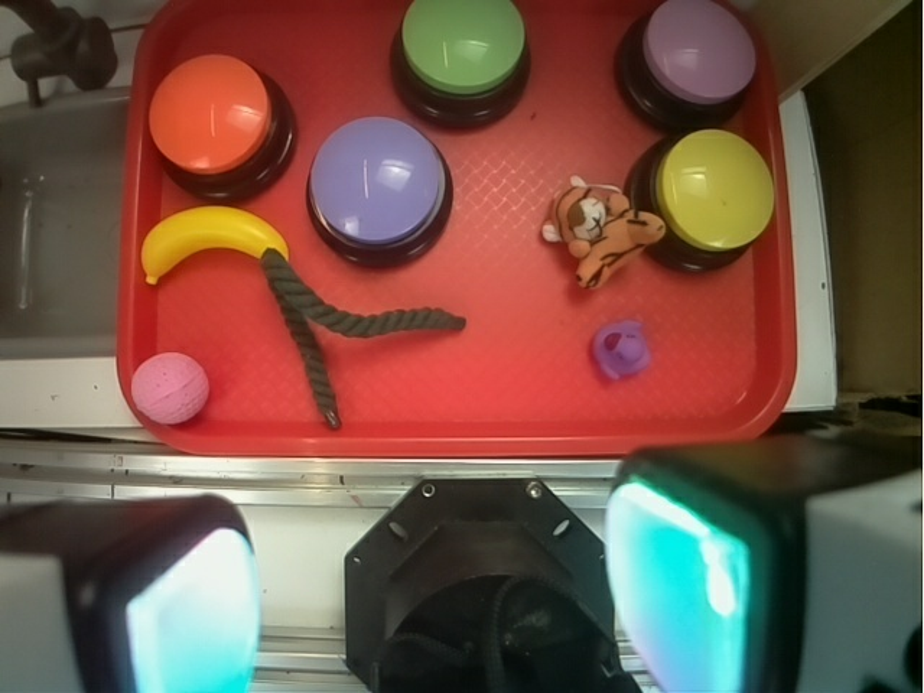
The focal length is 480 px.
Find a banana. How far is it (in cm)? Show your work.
Position in the image: (211, 234)
Edges: (142, 253), (271, 226)
Apparent size = √((271 − 142)² + (253 − 226)²) = 132 px
Actual size ≈ 7.9 cm
Depth = focal length × actual size / apparent size = 480 × 7.9 / 132 = 28.7 cm
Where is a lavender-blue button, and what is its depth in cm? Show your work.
Position in the image: (378, 182)
Edges: (311, 174), (445, 194)
Apparent size = √((445 − 311)² + (194 − 174)²) = 135 px
Actual size ≈ 7.6 cm
Depth = focal length × actual size / apparent size = 480 × 7.6 / 135 = 27.0 cm
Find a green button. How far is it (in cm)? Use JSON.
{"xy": [464, 44], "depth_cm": 26.9}
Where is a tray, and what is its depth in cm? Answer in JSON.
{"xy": [478, 403], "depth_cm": 29.1}
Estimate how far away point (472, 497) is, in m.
0.275
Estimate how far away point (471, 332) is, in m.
0.292
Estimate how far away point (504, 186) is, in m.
0.297
